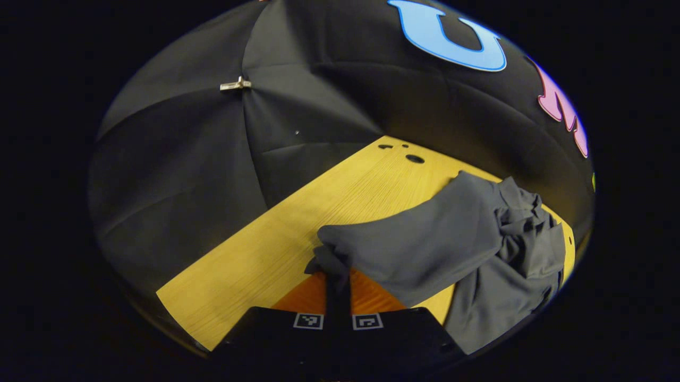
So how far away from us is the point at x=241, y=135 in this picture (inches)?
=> approx. 17.4 inches
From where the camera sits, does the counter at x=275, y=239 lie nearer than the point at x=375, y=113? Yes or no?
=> yes
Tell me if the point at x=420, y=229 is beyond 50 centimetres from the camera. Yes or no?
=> no
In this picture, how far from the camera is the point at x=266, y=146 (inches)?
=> approx. 19.9 inches
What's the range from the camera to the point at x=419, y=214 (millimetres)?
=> approx. 250 millimetres
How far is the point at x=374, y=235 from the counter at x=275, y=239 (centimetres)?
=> approx. 13.0 centimetres
